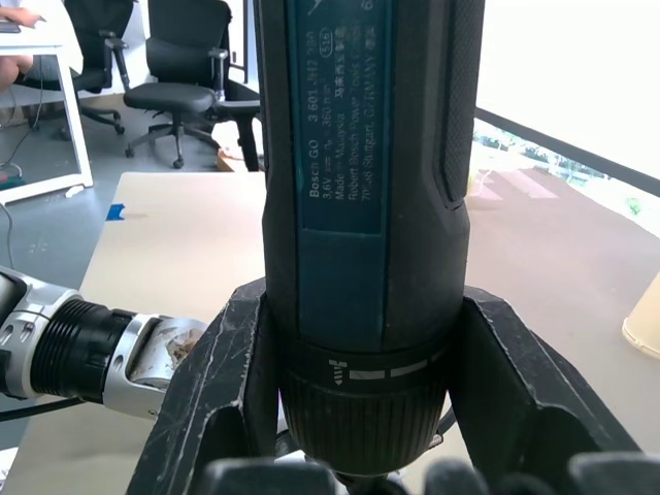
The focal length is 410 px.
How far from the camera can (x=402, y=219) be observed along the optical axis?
2.47 inches

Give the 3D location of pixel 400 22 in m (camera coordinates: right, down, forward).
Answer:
(0.010, -0.031, 0.056)

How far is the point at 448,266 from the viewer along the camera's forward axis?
0.069 metres

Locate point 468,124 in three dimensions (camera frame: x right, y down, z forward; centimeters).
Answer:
(2.2, -1.9, 6.4)

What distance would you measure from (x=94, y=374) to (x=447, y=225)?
0.216 m

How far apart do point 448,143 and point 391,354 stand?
1.44 inches

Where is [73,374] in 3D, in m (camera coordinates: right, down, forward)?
(-0.135, 0.070, 0.209)

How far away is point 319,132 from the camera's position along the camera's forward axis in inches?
2.43

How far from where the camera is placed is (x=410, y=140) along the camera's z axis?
2.36 inches

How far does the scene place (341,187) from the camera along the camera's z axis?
6.3cm

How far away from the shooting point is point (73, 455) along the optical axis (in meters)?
0.249

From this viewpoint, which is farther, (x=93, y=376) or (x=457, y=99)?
(x=93, y=376)

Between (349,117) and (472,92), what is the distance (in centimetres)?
2.0

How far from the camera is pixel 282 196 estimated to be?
6.7 cm

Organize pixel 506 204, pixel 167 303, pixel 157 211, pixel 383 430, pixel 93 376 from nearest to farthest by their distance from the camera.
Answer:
pixel 383 430, pixel 93 376, pixel 167 303, pixel 157 211, pixel 506 204

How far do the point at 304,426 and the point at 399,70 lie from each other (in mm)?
71

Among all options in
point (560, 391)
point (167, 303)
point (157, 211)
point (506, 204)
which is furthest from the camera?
point (506, 204)

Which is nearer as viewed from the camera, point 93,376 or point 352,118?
point 352,118

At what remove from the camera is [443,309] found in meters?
0.072

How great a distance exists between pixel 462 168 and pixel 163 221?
18.66 inches

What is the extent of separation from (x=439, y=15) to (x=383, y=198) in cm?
2.7

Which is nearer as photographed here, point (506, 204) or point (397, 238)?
point (397, 238)

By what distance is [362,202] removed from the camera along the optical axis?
2.48 inches
